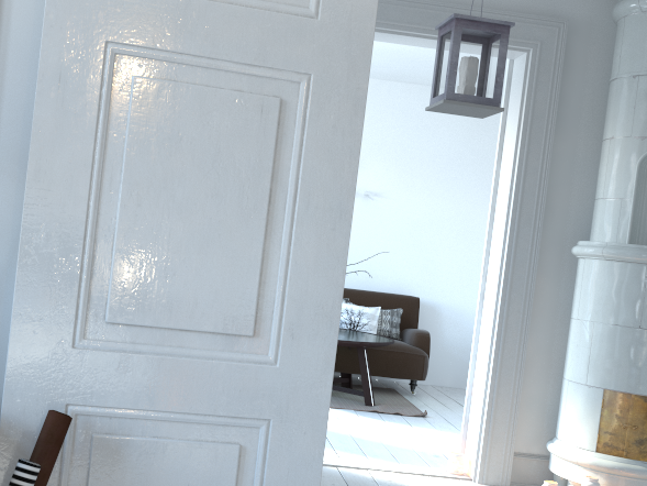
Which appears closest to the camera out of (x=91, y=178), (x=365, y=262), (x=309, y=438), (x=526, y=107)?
(x=91, y=178)

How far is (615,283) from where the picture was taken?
4.83 m

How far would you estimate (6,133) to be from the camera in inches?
80.1

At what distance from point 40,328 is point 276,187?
553 millimetres

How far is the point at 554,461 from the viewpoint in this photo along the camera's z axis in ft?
16.5

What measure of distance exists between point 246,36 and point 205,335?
611mm

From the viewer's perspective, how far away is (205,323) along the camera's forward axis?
6.46ft

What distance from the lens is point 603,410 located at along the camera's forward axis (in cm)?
481

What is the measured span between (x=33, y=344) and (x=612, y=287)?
11.7 ft

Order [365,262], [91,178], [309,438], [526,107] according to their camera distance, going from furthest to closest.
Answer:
1. [365,262]
2. [526,107]
3. [309,438]
4. [91,178]

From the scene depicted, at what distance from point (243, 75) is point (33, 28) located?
1.52ft

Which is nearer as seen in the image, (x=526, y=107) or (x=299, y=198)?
(x=299, y=198)

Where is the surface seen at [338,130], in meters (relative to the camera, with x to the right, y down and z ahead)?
(0.03, -0.23, 2.04)

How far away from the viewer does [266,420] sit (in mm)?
2010

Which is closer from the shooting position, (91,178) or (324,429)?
(91,178)

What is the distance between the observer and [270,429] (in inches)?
79.2

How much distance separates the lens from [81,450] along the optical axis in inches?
75.3

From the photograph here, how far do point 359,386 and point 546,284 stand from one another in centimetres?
352

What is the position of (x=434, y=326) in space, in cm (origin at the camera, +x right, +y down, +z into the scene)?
(105, 79, 931)

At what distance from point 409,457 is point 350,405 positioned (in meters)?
1.76

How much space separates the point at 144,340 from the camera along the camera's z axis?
1942 millimetres

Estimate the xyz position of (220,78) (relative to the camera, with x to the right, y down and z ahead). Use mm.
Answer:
(-209, -331, 1976)
